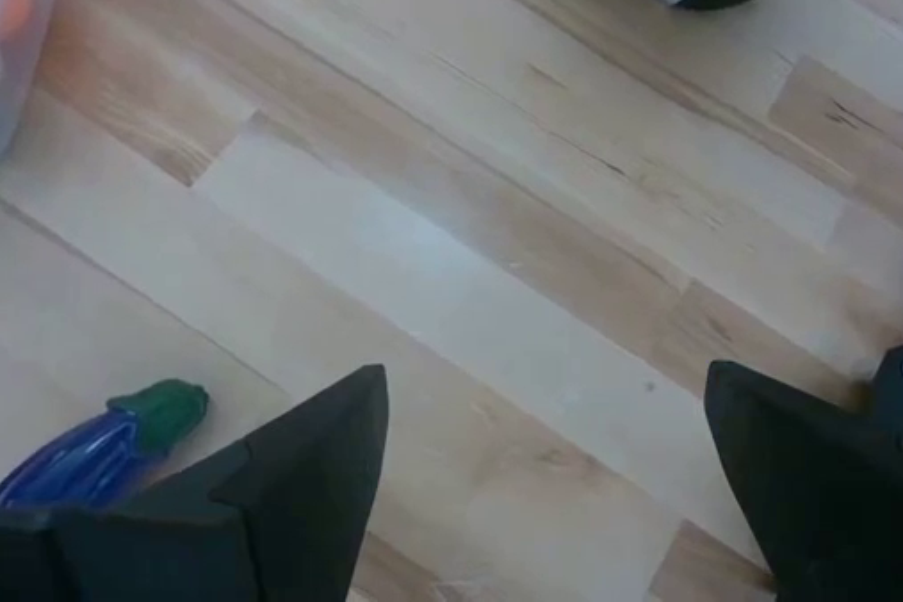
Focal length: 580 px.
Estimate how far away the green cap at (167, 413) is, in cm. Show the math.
Actual size ≈ 2.1 cm
Edge pixels: (149, 388), (184, 437)
Size in the image = √((184 - 149)² + (437 - 388)²) = 60 px
Depth = focal length × actual size / size in the image = 580 × 2.1 / 60 = 20.3 cm
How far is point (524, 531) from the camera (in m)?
0.22
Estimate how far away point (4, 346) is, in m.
0.21
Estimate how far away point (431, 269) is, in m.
0.24
